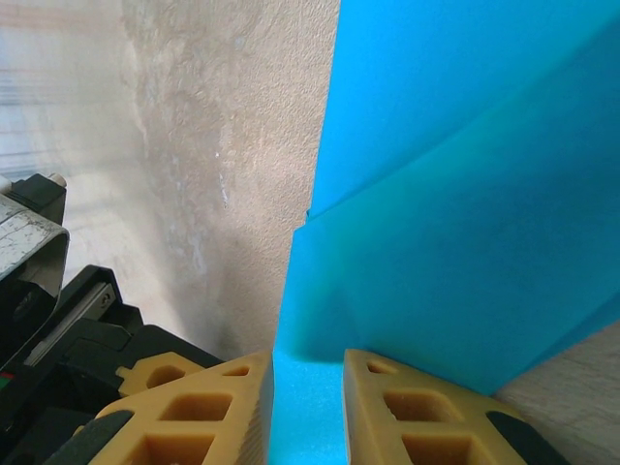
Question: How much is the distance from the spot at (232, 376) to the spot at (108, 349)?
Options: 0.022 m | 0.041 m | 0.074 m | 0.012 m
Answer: 0.074 m

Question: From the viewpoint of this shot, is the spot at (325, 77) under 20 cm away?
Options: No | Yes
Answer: Yes

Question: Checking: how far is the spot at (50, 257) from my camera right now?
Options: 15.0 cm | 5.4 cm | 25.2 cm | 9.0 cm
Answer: 9.0 cm

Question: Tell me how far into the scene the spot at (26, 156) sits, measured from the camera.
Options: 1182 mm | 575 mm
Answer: 575 mm

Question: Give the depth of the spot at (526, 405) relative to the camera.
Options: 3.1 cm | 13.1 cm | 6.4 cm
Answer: 6.4 cm

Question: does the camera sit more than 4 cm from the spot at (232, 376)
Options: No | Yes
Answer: Yes

